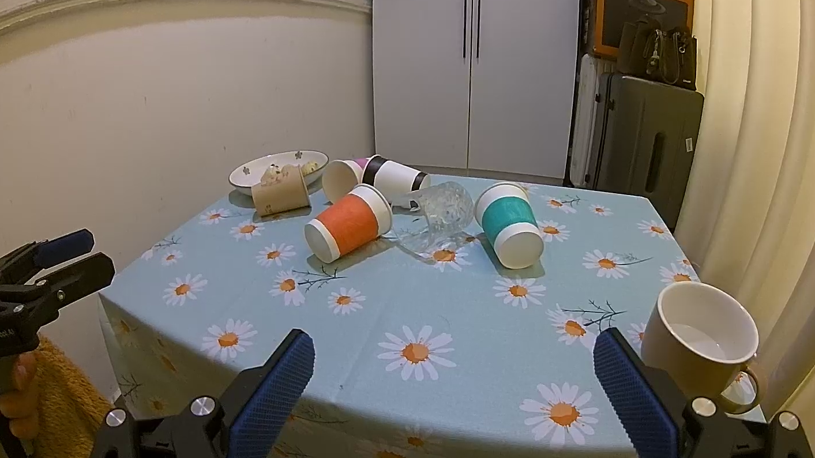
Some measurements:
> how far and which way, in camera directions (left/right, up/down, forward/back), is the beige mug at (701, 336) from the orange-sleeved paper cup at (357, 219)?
Right by 34.4 centimetres; down by 11.4 centimetres; back by 14.1 centimetres.
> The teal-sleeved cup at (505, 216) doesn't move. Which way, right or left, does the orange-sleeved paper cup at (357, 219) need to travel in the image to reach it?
Right.
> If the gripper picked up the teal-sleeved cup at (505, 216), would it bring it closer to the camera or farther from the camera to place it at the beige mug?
Closer.
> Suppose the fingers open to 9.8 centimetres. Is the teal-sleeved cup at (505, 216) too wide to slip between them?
No.
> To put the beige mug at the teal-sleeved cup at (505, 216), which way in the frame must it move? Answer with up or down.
Up.
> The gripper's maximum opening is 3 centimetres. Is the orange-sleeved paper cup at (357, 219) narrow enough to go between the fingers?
No.
